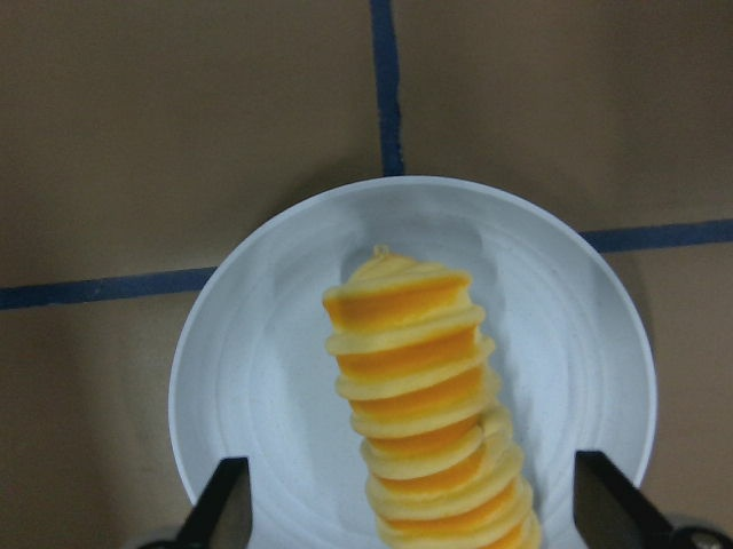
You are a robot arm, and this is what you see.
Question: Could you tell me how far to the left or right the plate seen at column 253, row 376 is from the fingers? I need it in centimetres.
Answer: 6.4 cm to the left

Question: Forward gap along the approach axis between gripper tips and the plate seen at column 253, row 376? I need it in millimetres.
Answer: about 81 mm

